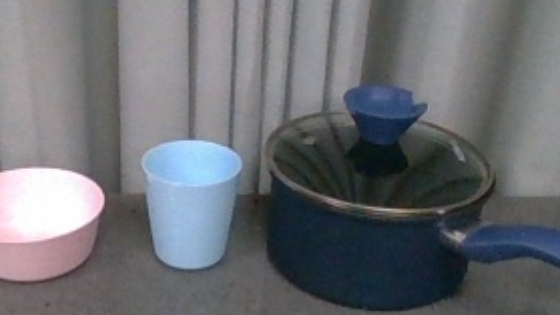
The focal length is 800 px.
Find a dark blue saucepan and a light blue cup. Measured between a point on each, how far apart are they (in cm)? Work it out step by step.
Dark blue saucepan: at (380, 193), depth ≈ 54.8 cm
Light blue cup: at (201, 217), depth ≈ 59.0 cm
Difference in the image plane ≈ 12.2 cm
Depth difference = 59.0 - 54.8 = 4.2 cm
Straight-line distance = √(difference in the image plane² + depth difference²) = √(12.2² + 4.2²) = 12.9 cm
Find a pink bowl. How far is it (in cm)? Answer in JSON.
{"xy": [27, 223], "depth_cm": 65.7}
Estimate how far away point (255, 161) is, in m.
0.708
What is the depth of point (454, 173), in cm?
57.0
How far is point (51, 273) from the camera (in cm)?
59.8
